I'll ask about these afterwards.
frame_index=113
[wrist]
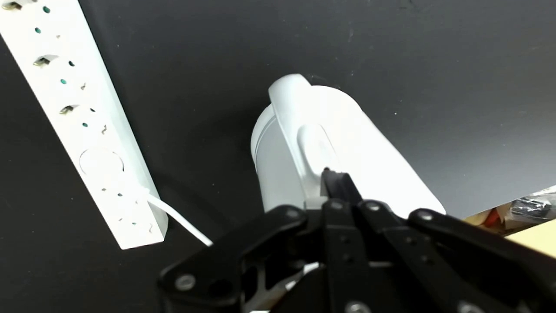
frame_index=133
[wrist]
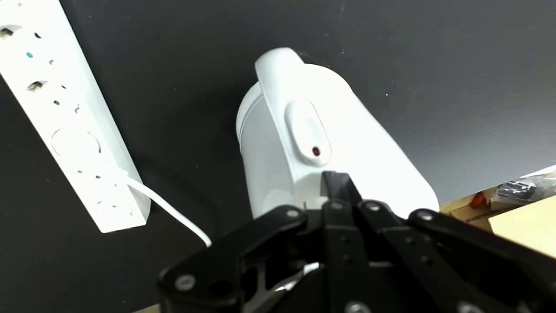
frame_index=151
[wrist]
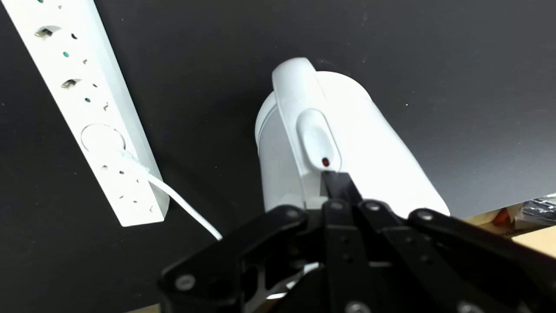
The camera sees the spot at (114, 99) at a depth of twenty-nine centimetres.
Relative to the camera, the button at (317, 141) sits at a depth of eighteen centimetres.
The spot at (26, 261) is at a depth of forty-three centimetres.
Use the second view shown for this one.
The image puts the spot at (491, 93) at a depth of thirty-eight centimetres.
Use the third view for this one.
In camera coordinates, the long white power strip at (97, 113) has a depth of twenty-nine centimetres.
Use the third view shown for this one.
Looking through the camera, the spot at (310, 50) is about thirty-one centimetres away.
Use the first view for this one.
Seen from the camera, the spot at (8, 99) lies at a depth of thirty centimetres.
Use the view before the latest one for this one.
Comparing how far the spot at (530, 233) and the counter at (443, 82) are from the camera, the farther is the spot at (530, 233).
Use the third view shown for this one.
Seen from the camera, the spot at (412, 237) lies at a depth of ten centimetres.
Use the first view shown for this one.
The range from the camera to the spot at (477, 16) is thirty-three centimetres.
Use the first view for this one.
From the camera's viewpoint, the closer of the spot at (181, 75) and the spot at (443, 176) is the spot at (181, 75).
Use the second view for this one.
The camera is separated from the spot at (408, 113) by thirty-seven centimetres.
